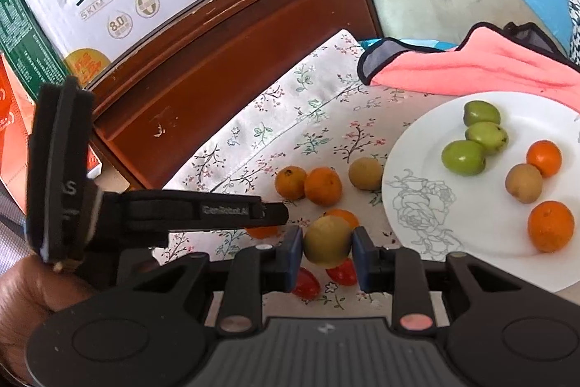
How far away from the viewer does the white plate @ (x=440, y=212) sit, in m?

Estimated at 0.213 m.

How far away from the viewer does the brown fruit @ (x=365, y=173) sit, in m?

Estimated at 0.250 m.

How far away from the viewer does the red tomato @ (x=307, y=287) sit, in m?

Estimated at 0.203 m.

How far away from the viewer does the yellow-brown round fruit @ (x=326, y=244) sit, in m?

Estimated at 0.128 m.

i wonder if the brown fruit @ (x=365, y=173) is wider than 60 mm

No.

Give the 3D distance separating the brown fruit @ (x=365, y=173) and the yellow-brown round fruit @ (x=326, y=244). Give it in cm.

Best guess: 12.9 cm.

